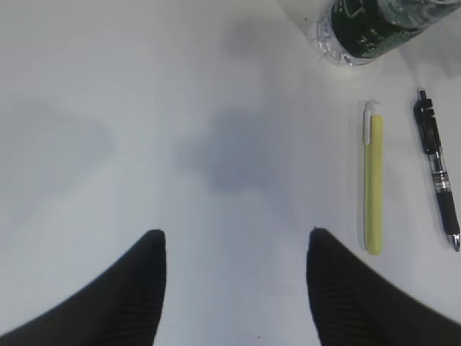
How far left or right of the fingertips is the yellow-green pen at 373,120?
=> The lateral shift required before the jaws line up with the yellow-green pen at 373,120 is 4.7 inches right.
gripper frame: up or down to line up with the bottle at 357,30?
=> To aim directly at the bottle at 357,30, the end effector must shift, in its own frame, up.
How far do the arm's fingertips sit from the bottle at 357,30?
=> Right now, the bottle at 357,30 is 8.3 inches from the gripper tips.
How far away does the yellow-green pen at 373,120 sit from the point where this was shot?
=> The camera's distance to the yellow-green pen at 373,120 comes out to 12.0 inches.
